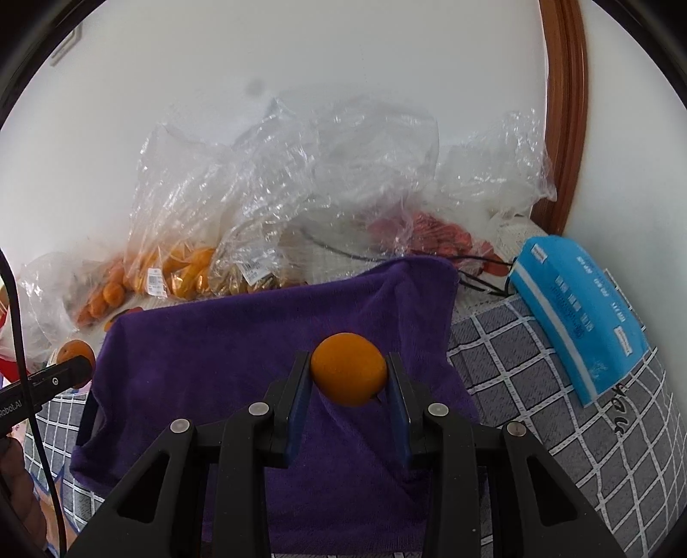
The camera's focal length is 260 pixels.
What's the range from the camera to the spot at pixel column 309, row 414?
A: 179 mm
B: 304 mm
=> A
need distance the spot at pixel column 403, row 450 to the spot at pixel column 343, row 478
A: 282 mm
B: 172 mm
C: 460 mm
D: 105 mm
=> D
Can you tell how far the spot at pixel column 347, row 418 is from the camera?
A: 267 mm
B: 656 mm
C: 170 mm
D: 418 mm
=> C
How far away from the viewer does the spot at pixel column 399, row 166 sit?
A: 178 mm
B: 115 mm
=> A
